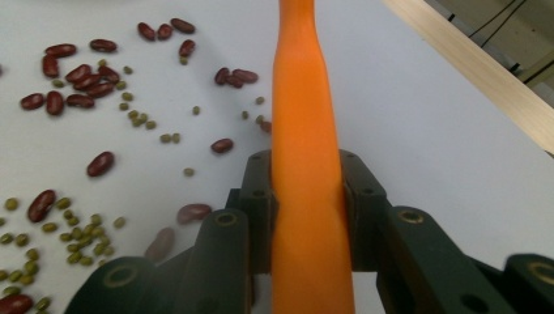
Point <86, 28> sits 18 centimetres from the camera.
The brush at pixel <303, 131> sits 9 centimetres from the camera.
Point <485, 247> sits 16 centimetres from the camera.
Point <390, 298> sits 7 centimetres from the camera.
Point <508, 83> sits 29 centimetres from the camera.
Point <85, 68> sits 16 centimetres from the camera.
